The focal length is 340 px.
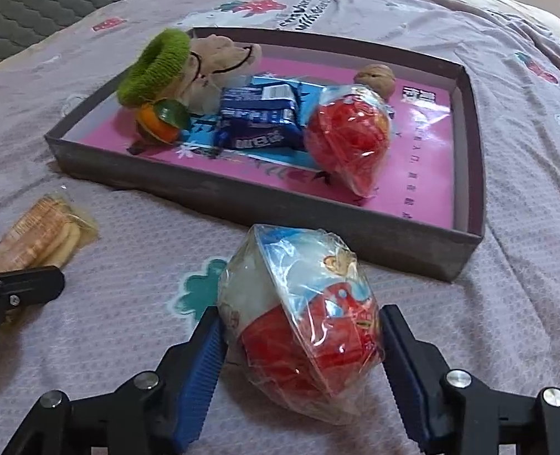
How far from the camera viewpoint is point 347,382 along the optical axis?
9.5cm

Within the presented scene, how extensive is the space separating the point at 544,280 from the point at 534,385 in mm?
65

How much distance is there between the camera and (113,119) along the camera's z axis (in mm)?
266

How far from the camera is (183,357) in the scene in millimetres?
89

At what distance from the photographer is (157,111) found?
0.215m

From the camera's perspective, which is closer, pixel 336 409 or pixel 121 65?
pixel 336 409

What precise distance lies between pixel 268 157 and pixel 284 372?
0.155 metres

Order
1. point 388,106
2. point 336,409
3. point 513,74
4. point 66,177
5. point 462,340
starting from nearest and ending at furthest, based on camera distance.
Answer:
point 336,409 < point 462,340 < point 66,177 < point 388,106 < point 513,74

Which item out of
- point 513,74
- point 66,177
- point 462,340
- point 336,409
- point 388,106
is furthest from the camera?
point 513,74

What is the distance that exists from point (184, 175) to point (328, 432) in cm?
14.1

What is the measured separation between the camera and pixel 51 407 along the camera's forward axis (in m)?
0.062

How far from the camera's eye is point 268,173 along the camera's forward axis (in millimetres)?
210

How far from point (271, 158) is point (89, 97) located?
0.177 m

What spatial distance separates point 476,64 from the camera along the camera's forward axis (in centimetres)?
33.4

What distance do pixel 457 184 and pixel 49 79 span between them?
478 mm

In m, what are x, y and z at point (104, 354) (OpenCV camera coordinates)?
(-0.077, 0.055, 0.127)

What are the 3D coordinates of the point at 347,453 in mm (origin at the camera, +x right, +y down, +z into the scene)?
(23, 84, 104)

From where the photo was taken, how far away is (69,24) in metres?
0.630

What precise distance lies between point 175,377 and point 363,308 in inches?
2.35

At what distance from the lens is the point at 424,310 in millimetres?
146

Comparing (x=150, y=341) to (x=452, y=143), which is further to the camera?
(x=452, y=143)

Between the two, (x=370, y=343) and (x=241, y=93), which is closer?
(x=370, y=343)

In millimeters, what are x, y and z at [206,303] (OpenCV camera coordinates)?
(-33, 34, 148)
